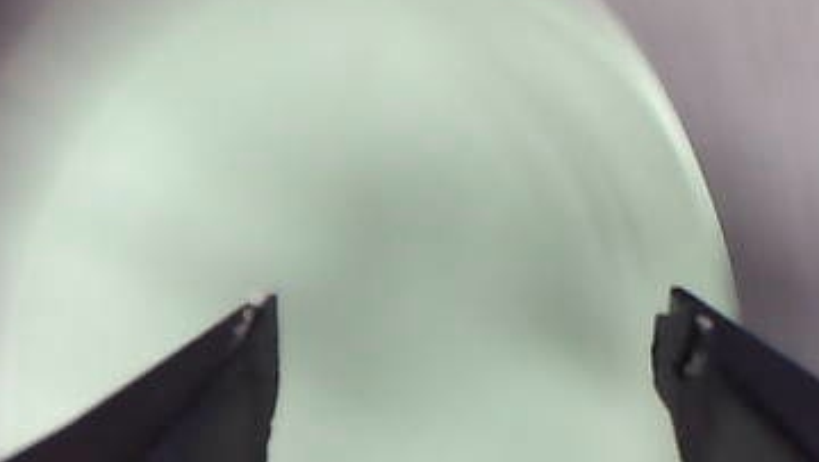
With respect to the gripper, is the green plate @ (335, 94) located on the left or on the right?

Left for the green plate @ (335, 94).

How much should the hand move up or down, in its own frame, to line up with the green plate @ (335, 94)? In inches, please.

It's 0.9 in down.

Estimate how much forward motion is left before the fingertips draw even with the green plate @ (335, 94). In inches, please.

6.2 in in the pointing direction.

